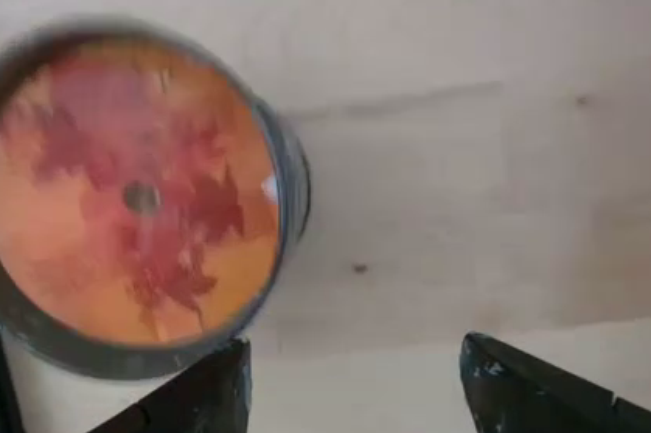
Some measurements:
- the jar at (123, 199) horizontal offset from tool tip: Left 53 millimetres
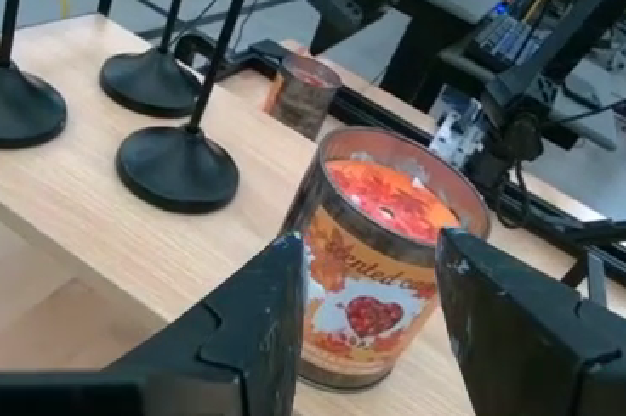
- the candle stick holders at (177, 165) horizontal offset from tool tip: Left 84 millimetres
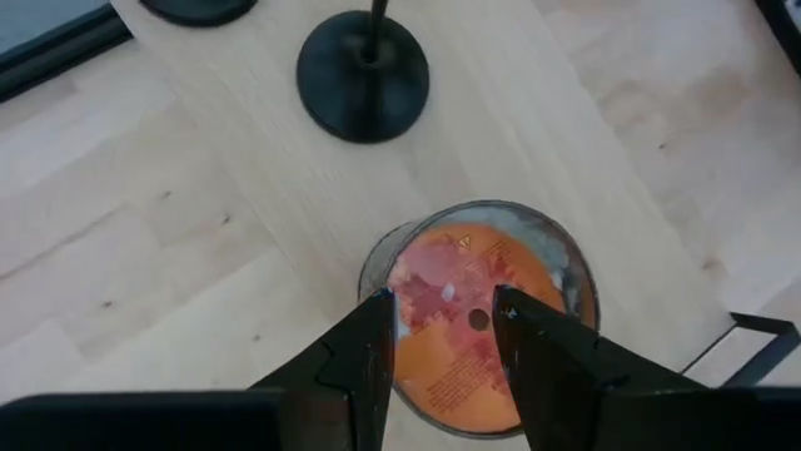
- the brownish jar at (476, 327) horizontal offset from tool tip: Right 13 millimetres
